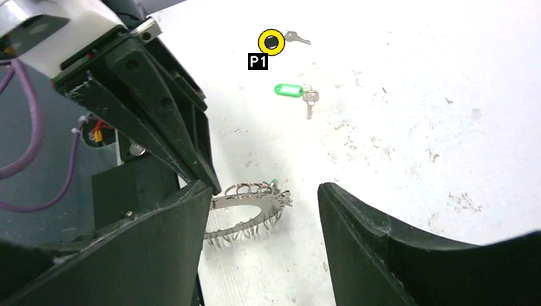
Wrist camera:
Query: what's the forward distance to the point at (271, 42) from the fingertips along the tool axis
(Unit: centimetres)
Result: Roughly 39.8 cm.
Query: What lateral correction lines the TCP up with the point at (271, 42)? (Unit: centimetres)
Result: 0.9 cm right.
